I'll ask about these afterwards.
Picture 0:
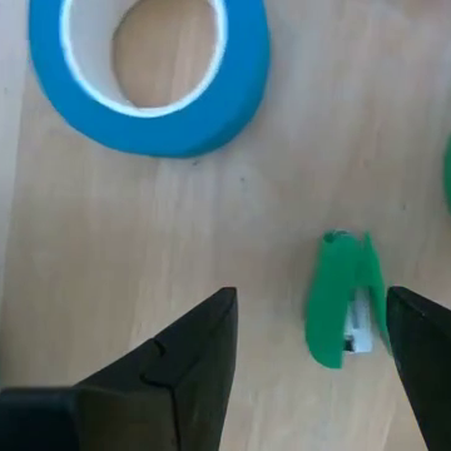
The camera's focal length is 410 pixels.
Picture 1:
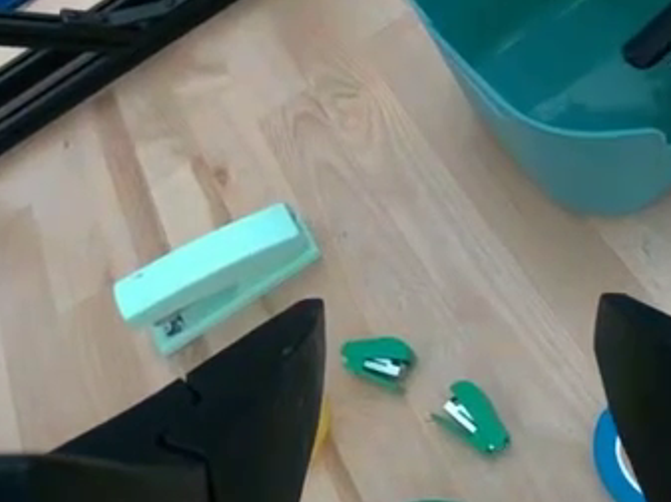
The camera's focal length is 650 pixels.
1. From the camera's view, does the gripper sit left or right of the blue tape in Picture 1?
left
